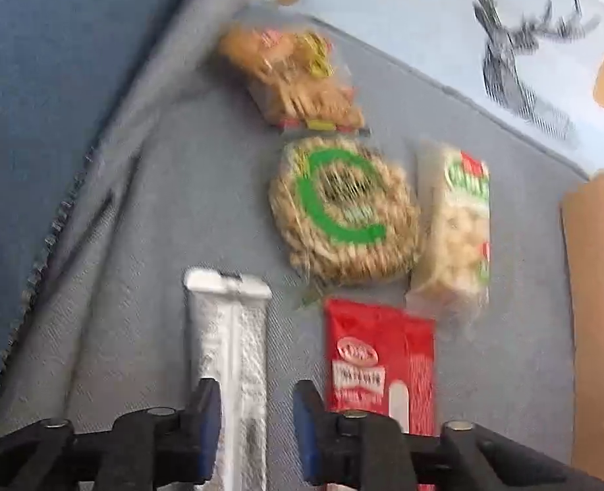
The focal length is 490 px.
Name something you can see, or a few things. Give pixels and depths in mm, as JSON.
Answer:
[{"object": "red wafer packet", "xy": [378, 360], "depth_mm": 231}, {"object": "grey sofa seat", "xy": [154, 202], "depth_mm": 219}, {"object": "silver stick pack", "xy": [230, 360], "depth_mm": 203}]

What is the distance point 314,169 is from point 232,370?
0.357ft

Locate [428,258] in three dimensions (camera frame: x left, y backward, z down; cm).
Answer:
(-6.8, -25.6, 0.7)

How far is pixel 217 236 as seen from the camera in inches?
9.22

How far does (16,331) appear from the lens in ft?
0.496

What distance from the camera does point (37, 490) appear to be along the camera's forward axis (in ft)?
0.202

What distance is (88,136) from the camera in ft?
0.553

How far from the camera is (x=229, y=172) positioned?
25.7cm

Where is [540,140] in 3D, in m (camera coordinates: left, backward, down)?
(-0.213, -0.392, -0.095)

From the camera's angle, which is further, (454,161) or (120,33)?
(454,161)

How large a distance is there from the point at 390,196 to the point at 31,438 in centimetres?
21.8

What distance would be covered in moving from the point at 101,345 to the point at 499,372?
0.218m

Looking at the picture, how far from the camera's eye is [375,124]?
0.318m

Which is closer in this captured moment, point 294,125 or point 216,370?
point 216,370

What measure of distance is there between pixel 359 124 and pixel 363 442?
241 millimetres

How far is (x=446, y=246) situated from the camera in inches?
10.22

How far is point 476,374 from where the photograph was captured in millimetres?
259
